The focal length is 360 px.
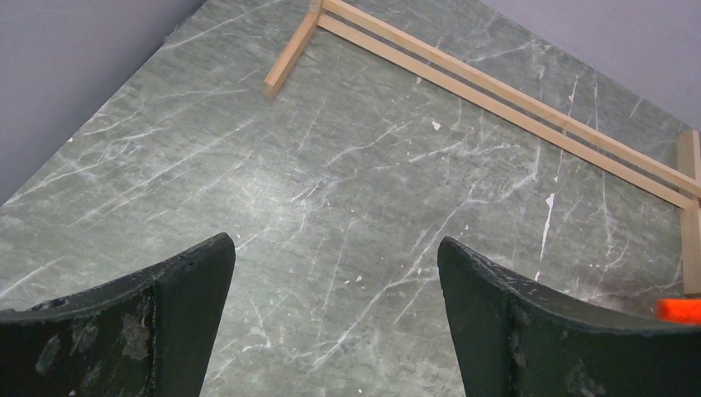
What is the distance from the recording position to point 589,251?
1.466ft

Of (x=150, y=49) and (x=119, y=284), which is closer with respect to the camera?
(x=119, y=284)

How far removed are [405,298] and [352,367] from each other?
0.280 feet

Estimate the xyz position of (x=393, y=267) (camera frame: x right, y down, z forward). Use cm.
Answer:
(4.6, 7.0, 37.4)

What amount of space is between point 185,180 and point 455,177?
11.94 inches

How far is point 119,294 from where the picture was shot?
0.083 m

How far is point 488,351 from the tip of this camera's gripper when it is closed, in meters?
0.073

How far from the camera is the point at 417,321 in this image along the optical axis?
1.181ft

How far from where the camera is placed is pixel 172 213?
337 mm

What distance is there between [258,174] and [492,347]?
1.038 ft

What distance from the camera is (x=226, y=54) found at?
1.359ft

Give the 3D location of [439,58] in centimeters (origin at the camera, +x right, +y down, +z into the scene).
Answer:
(11.1, -17.6, 44.0)

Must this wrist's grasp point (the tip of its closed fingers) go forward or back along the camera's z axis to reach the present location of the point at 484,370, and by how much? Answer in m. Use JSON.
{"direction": "back", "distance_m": 0.051}

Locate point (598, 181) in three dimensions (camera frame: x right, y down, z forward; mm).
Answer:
(349, -27, 494)

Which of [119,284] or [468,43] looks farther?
[468,43]

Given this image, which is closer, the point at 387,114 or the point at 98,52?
the point at 98,52

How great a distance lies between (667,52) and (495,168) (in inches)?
13.58

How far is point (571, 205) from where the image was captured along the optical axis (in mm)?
466

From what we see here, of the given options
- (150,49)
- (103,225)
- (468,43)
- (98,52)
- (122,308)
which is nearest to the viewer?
(122,308)

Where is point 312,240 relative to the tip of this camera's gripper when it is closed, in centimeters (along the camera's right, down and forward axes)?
(-3.1, 2.3, 21.3)

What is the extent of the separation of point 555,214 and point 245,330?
0.394 metres

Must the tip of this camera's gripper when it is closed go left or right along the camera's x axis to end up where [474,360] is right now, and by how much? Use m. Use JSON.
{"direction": "right", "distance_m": 0.043}

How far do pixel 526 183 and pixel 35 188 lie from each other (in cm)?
53.1

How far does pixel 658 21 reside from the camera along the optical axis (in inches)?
19.64

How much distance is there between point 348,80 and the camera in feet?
1.459

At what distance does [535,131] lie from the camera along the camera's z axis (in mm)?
487

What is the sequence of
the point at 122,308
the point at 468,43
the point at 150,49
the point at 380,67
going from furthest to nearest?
the point at 468,43 > the point at 380,67 > the point at 150,49 > the point at 122,308
